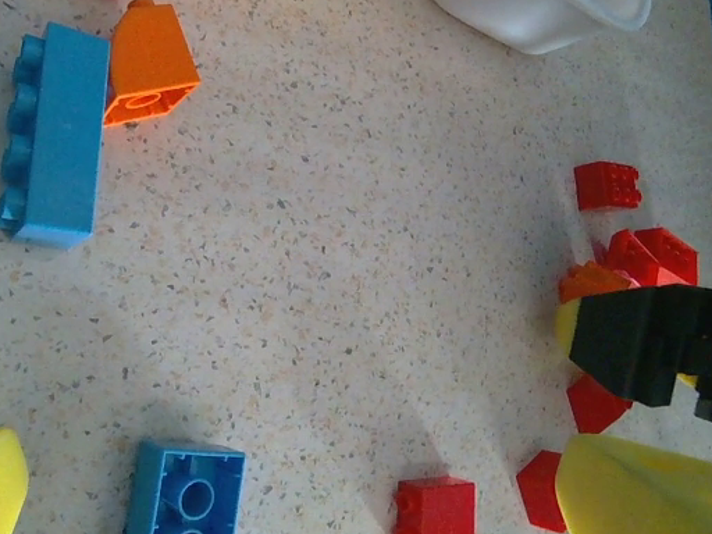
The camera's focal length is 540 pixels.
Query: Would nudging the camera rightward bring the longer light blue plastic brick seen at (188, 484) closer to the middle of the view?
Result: no
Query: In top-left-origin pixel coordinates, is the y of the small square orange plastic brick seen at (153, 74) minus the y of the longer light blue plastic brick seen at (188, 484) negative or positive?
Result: negative
